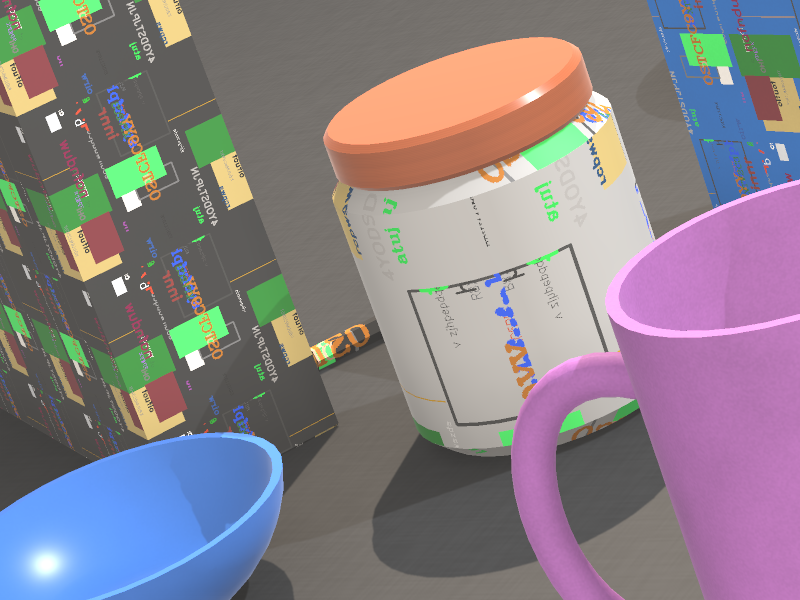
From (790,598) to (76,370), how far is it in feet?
1.240

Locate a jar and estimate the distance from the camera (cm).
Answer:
[488, 231], 79.7 cm

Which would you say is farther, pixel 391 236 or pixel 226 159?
pixel 226 159

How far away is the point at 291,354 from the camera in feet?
2.913

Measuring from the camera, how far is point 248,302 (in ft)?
2.881

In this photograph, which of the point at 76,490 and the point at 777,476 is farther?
the point at 76,490

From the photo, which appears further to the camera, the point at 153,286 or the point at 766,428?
the point at 153,286

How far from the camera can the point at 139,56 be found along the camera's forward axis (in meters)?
0.849

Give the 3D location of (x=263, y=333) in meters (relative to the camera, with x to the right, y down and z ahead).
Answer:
(-0.043, 0.011, 0.882)

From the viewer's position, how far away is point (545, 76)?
807 mm

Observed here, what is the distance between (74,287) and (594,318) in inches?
6.51

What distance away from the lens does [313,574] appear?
801 millimetres

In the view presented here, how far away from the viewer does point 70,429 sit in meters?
0.949

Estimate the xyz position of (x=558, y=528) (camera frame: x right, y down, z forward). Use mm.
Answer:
(36, 51, 628)

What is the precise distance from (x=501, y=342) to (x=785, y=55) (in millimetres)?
138

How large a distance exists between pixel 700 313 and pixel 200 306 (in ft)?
0.906

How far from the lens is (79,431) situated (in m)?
0.940

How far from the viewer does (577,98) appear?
31.89 inches
